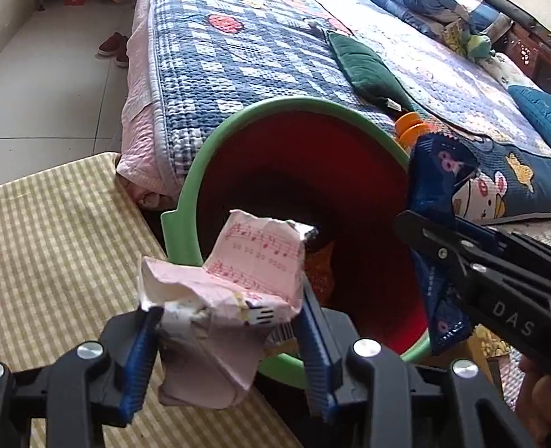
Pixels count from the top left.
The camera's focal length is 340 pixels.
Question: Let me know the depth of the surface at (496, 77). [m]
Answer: The surface at (496, 77) has a depth from the camera of 1.519 meters.

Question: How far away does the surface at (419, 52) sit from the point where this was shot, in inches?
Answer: The depth of the surface at (419, 52) is 44.1 inches.

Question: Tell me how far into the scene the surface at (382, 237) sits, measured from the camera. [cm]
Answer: Seen from the camera, the surface at (382, 237) lies at a depth of 37.9 centimeters.

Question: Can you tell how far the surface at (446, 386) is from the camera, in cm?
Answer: Relative to the camera, the surface at (446, 386) sits at a depth of 7.0 centimeters.

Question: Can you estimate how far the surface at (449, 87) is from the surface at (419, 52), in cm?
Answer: Going straight from the surface at (419, 52) to the surface at (449, 87) covers 26.6 centimeters.

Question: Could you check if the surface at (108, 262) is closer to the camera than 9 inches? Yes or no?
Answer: no

